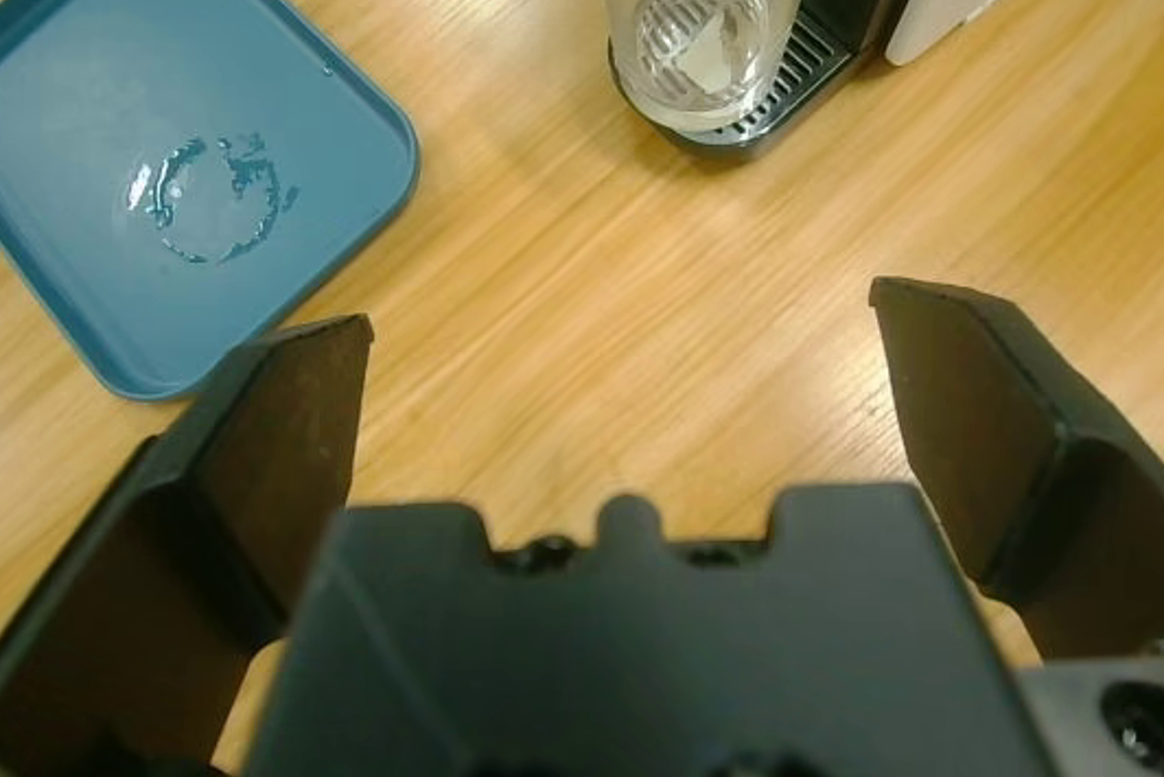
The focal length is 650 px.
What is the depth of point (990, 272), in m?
0.263
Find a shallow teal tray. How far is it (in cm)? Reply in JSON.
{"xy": [31, 82], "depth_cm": 31.6}
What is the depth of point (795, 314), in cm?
26.5
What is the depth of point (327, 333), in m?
0.104
